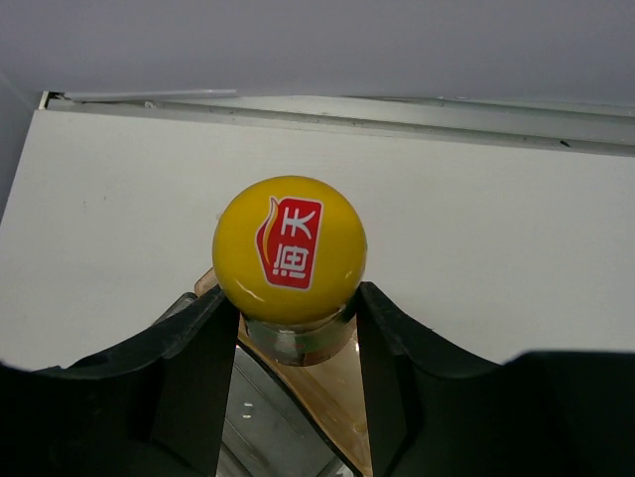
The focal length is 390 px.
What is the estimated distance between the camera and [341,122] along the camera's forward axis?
36.3cm

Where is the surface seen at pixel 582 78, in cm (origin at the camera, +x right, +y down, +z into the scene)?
(22.2, -13.7, 31.4)

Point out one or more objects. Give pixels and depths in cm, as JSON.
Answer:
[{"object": "yellow-capped sauce bottle", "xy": [290, 249], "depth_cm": 7.8}]

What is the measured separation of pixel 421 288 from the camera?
0.311m

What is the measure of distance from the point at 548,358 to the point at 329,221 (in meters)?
0.051

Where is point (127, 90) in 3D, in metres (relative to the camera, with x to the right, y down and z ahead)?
(-0.185, -0.153, 0.383)

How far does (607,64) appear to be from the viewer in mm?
297

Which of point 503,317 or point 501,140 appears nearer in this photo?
point 503,317

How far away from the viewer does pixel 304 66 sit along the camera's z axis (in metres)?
0.333

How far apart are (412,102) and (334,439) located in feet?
0.961

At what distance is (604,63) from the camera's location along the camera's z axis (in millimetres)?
296

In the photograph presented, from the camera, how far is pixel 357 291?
0.441 feet

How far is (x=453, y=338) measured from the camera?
0.987 ft

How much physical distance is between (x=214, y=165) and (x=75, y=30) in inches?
6.01

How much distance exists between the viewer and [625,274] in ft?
1.007

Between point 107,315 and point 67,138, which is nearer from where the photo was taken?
point 107,315

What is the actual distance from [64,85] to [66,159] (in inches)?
3.50

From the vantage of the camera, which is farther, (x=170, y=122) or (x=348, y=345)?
(x=170, y=122)
